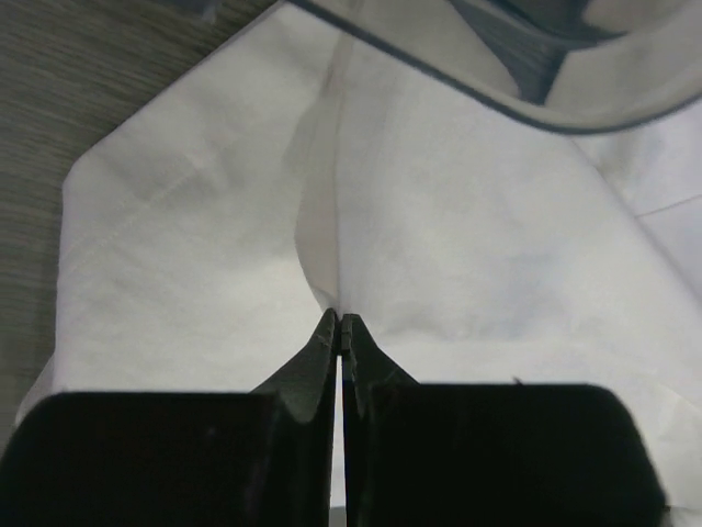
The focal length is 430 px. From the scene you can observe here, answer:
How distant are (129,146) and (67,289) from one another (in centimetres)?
6.6

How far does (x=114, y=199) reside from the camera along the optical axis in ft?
0.510

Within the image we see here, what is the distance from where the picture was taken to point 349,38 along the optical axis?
145 millimetres

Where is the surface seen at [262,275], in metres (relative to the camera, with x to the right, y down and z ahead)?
(-0.039, 0.004, 0.186)

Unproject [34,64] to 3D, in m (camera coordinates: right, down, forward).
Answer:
(-0.097, -0.061, 0.130)

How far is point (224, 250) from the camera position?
17.6 centimetres

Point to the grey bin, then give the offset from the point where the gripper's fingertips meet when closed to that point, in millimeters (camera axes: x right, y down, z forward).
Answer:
(548, 104), offset (83, -83, 23)

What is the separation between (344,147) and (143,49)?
74 millimetres

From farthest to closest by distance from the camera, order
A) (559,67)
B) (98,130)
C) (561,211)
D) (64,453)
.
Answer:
(561,211) → (559,67) → (98,130) → (64,453)

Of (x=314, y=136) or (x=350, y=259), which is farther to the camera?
(x=350, y=259)

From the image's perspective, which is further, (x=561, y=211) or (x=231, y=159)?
(x=561, y=211)

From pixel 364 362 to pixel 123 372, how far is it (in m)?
0.148

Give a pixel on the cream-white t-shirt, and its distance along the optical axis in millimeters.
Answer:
(461, 220), 188 millimeters

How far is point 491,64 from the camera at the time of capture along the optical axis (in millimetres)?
159

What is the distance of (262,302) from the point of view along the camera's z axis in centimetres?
19.2

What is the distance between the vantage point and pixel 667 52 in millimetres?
168

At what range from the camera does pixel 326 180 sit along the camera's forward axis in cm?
17.1

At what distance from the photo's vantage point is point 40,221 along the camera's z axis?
0.508ft

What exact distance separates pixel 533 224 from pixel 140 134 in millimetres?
167
